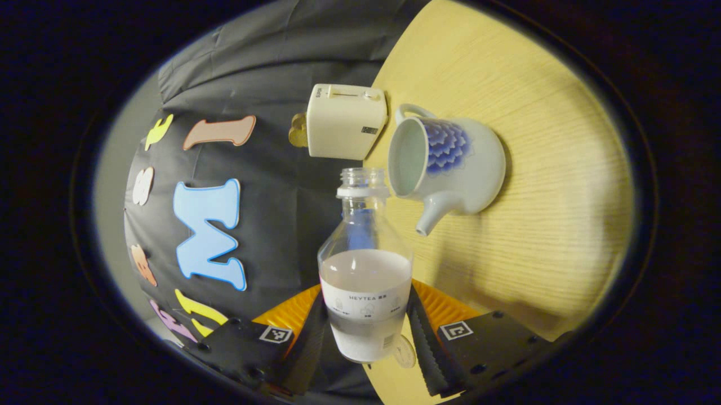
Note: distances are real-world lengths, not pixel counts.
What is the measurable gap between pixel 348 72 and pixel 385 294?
588mm

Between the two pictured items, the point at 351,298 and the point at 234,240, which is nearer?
the point at 351,298

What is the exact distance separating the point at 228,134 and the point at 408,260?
27.29 inches

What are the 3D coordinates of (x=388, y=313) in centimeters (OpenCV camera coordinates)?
(1.8, 7.7, 9.6)

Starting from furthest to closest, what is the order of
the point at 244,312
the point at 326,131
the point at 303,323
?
1. the point at 244,312
2. the point at 326,131
3. the point at 303,323

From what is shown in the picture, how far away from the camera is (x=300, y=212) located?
0.495 metres

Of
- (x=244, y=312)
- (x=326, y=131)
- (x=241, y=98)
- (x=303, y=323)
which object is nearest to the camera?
(x=303, y=323)

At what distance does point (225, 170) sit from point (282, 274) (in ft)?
1.374

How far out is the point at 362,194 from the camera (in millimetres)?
105

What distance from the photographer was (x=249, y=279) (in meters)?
0.434

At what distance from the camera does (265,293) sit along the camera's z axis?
1.447 ft

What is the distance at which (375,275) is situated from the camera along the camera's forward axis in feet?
0.309

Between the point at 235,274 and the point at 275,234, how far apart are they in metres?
0.215

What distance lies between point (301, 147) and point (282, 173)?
0.110 m

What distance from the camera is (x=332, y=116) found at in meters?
0.285

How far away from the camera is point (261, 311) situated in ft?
1.402

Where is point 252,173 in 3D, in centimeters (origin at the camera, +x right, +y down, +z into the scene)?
(-33.1, -11.5, 46.9)

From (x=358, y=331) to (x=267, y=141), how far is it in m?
0.601

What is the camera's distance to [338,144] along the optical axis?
0.398m

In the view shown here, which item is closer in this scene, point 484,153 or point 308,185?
point 484,153

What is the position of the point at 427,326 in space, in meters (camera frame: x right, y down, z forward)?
(0.036, 0.074, 0.072)

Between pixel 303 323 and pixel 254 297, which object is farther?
pixel 254 297

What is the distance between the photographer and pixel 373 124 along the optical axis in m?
0.308
